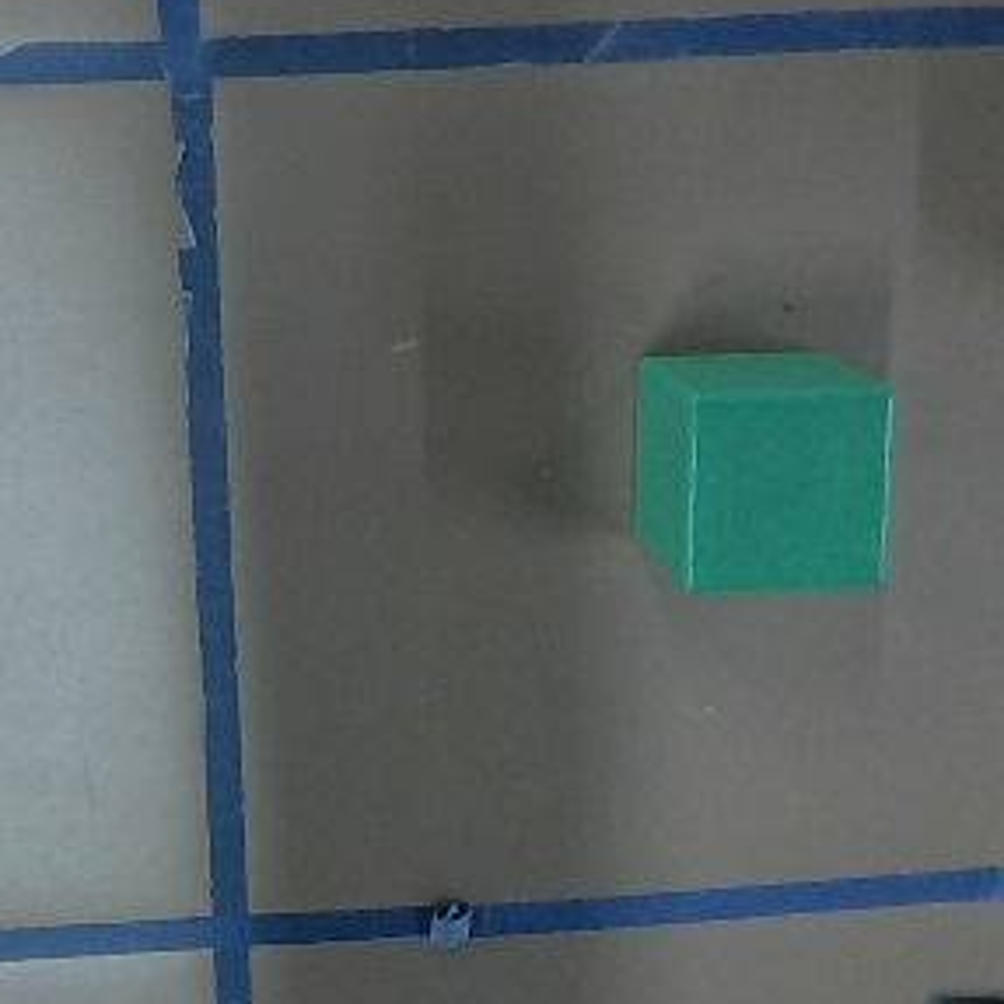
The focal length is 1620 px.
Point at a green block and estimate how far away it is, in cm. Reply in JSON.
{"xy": [764, 453], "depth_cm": 38.6}
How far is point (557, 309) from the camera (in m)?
0.419
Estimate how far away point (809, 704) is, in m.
0.449
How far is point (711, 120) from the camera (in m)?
0.409
